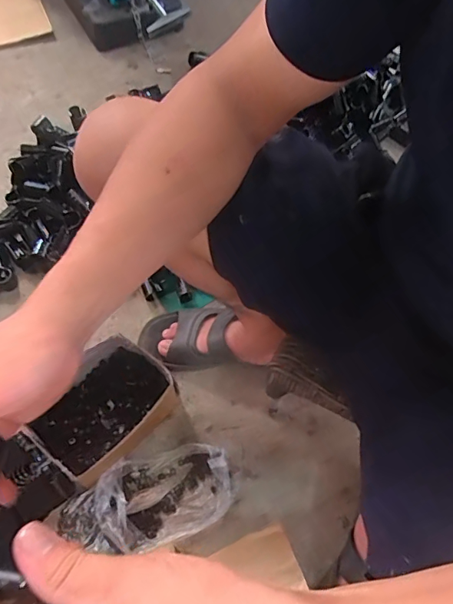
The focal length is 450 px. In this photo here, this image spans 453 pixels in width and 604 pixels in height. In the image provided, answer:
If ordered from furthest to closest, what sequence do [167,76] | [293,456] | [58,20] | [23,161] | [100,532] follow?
[58,20] → [167,76] → [23,161] → [293,456] → [100,532]

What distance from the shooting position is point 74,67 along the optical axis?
44.66 inches

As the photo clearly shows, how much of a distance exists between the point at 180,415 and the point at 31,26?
1200 millimetres

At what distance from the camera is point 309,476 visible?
694mm

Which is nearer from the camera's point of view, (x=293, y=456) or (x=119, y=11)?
(x=293, y=456)

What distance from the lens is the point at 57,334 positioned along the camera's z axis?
11.81 inches

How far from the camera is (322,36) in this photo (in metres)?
0.292

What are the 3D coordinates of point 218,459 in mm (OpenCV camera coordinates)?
(-12, 238, 676)

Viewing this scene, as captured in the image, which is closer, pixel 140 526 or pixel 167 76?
pixel 140 526

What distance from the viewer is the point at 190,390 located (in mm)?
750

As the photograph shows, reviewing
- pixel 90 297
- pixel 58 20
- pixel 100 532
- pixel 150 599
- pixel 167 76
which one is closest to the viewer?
pixel 150 599

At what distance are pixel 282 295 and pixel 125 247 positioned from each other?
0.206 meters

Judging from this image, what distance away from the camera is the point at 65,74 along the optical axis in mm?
1109

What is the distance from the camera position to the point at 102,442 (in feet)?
2.295

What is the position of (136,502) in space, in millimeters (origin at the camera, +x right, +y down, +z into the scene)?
(-131, 291, 650)

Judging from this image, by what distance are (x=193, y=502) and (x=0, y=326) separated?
480 millimetres

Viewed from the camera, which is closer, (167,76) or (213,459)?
(213,459)

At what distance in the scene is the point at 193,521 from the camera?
648mm

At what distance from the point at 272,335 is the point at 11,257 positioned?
537 mm

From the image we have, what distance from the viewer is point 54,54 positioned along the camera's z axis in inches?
44.92

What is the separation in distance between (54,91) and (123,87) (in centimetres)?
16.6

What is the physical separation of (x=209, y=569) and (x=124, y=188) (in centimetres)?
26.2

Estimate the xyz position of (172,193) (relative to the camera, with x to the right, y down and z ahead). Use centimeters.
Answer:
(-4.3, -8.6, 35.2)
